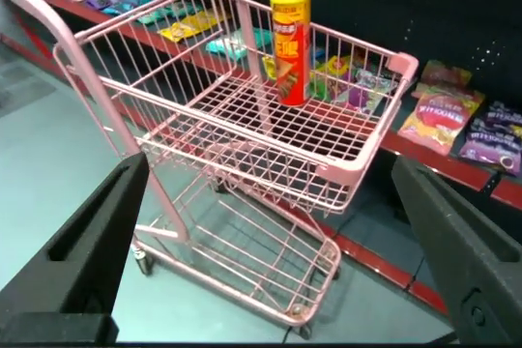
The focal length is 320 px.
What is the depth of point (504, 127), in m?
0.716
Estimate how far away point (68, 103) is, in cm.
172.8
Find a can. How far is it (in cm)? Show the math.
Pixel: (286, 69)
Endpoints: (274, 53), (309, 52)
Apparent size = sqrt((309 - 274)^2 + (53 - 52)^2) = 35 px
True size: about 6.5 cm
Depth = focal length * true size / apparent size = 320 * 6.5 / 35 = 59.4 cm
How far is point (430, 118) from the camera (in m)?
0.726
